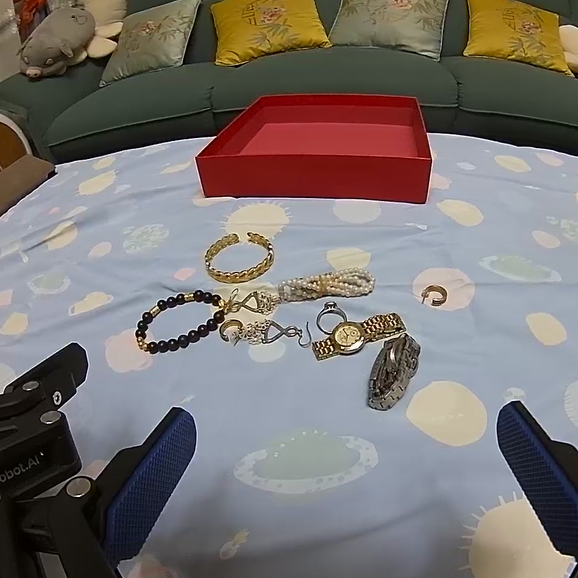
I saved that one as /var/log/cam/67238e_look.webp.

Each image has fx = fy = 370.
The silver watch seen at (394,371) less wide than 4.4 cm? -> Yes
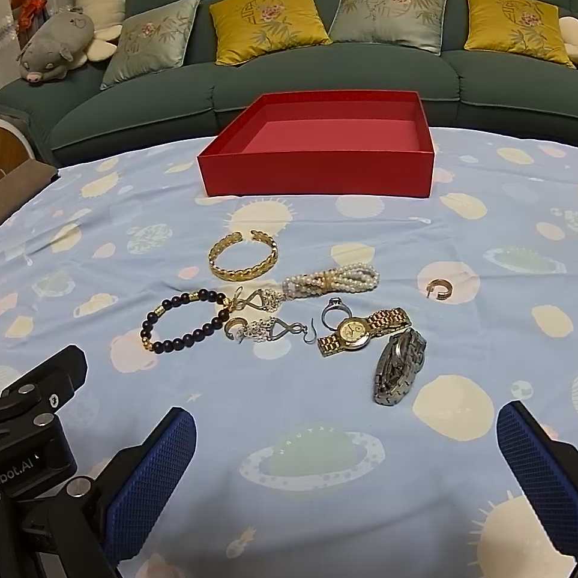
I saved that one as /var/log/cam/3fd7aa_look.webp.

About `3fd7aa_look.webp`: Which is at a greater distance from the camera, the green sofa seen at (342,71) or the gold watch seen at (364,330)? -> the green sofa
